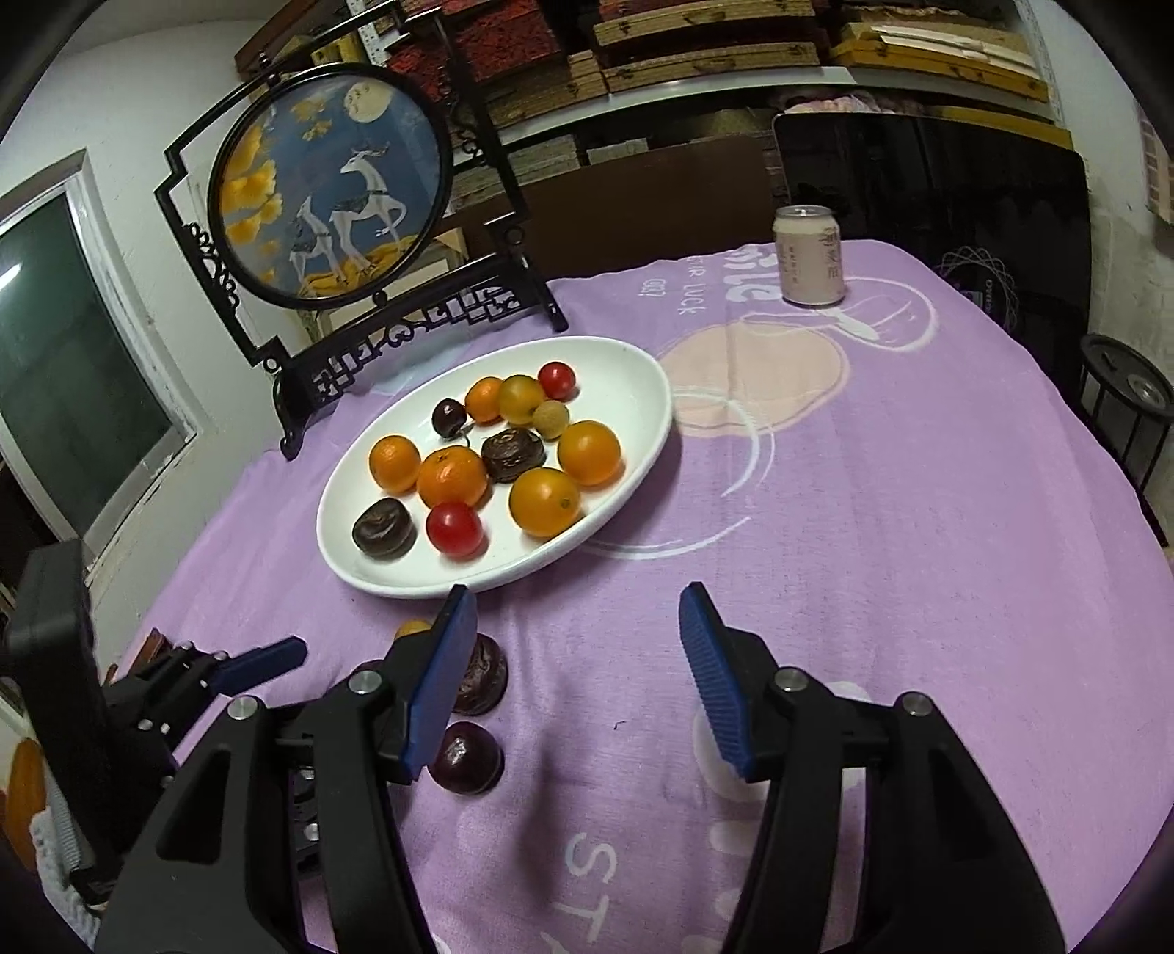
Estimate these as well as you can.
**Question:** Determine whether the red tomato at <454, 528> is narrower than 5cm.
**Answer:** Yep

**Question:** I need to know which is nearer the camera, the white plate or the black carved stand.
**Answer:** The white plate

